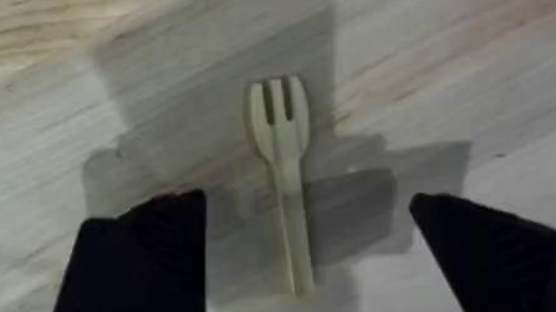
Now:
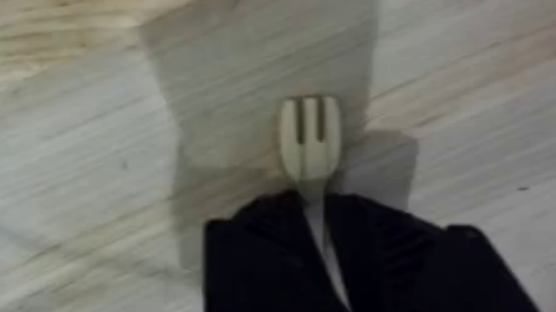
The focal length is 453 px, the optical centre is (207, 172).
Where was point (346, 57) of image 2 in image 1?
[326, 36]
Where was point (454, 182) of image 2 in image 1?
[435, 151]
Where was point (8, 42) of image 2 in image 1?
out of view
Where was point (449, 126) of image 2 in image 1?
[427, 97]
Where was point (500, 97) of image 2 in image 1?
[472, 67]
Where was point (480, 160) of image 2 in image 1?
[458, 129]
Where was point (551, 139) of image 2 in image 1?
[522, 105]
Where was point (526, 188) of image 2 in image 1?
[503, 154]
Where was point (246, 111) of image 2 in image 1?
[235, 93]
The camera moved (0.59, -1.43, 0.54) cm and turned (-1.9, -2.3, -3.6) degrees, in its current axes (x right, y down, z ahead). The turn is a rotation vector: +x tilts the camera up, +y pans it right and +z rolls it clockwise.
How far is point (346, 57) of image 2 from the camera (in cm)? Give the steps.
Match in image 1: (326, 36)
Lens distortion: small
Without the rotation = (326, 36) rotated by (1.9, 2.3, 3.6) degrees = (356, 26)
Shift in y = 26 - 57 = -31 px
Pixels from centre = 26 - 172 = -146 px
Depth = (focal length * move down - pixels from centre * move ahead) / shift = (453 * (-1.43) - (-146) * 0.54) / (-31) = (-647.79 - (-78.84)) / (-31) = -568.95 / (-31) = 18.4 cm
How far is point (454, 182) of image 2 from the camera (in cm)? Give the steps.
Match in image 1: (435, 151)
Lens distortion: small
Without the rotation = (435, 151) rotated by (1.9, 2.3, 3.6) degrees = (460, 151)
Shift in y = 151 - 182 = -31 px
Pixels from centre = 151 - 172 = -21 px
Depth = (focal length * move down - pixels from centre * move ahead) / shift = (453 * (-1.43) - (-21) * 0.54) / (-31) = (-647.79 - (-11.34)) / (-31) = -636.45 / (-31) = 20.5 cm
